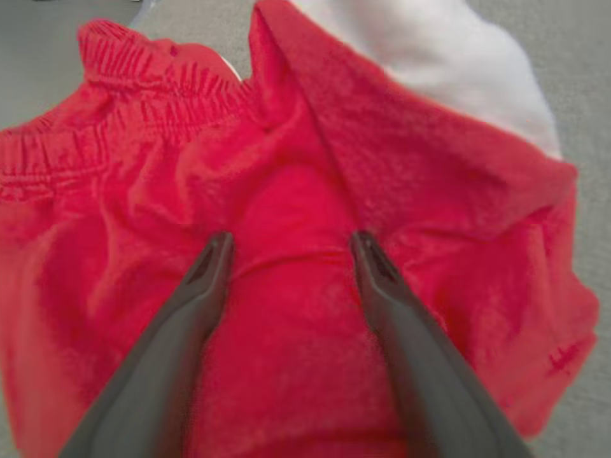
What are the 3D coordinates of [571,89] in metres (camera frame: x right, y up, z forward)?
(0.115, 0.060, 0.130)

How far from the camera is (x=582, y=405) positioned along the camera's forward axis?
0.089 m

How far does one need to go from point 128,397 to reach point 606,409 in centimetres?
12.5

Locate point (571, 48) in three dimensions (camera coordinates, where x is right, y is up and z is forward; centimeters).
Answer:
(12.6, 8.6, 14.1)

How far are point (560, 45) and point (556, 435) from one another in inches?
6.45

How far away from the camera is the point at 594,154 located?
0.118 meters

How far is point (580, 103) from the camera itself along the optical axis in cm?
12.8

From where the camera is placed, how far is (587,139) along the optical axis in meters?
0.120

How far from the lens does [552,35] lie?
145 millimetres

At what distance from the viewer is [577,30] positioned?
147 millimetres

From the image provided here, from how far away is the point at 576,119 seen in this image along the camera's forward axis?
12.4 centimetres

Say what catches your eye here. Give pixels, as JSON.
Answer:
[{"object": "garment", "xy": [289, 330]}]

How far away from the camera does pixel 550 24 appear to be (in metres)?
0.149
